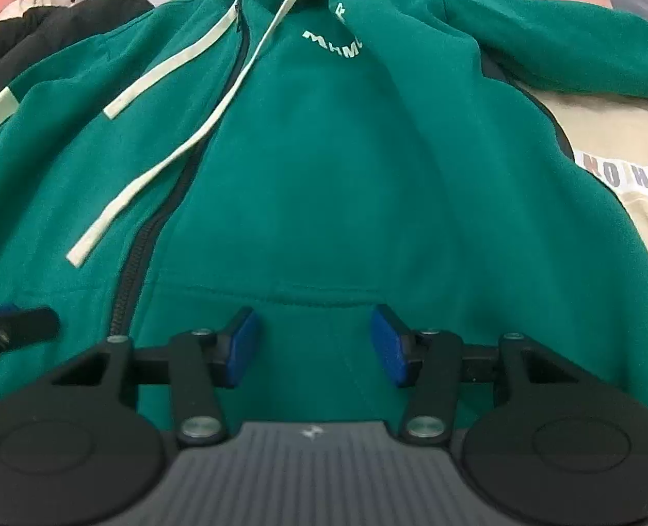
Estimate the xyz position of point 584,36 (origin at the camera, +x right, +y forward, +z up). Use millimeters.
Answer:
(199, 205, 165)

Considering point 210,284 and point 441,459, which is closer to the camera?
point 441,459

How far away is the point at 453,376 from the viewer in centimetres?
7.5

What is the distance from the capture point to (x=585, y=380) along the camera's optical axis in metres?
0.065

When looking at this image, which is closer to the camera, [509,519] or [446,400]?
[509,519]

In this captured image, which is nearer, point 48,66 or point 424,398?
point 424,398

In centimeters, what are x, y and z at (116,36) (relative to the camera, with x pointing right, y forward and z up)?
(-27.5, 39.6, 29.6)

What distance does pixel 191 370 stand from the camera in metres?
0.076

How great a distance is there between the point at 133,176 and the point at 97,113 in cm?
13.3

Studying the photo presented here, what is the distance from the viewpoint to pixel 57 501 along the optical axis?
35 mm

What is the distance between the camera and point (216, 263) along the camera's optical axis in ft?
0.611

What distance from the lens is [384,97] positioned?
234 millimetres

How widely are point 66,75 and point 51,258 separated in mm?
337

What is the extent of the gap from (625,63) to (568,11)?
0.198ft

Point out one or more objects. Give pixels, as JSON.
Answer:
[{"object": "bed", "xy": [638, 226]}, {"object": "spread green hoodie", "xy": [308, 174]}]

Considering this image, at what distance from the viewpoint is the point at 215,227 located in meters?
0.198

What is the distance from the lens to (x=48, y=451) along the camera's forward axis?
1.68 inches

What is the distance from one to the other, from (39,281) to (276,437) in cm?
24.6
